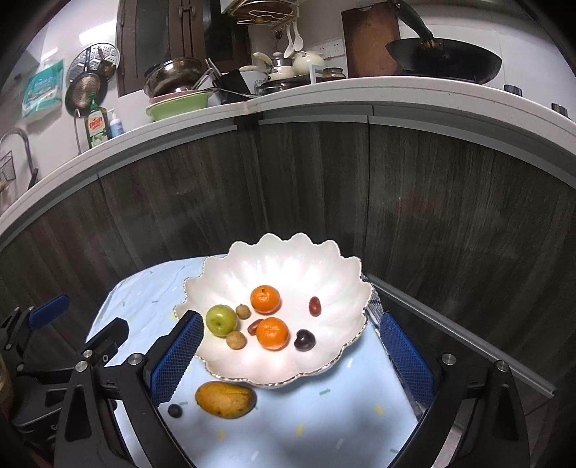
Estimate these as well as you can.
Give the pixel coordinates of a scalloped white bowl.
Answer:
(288, 262)
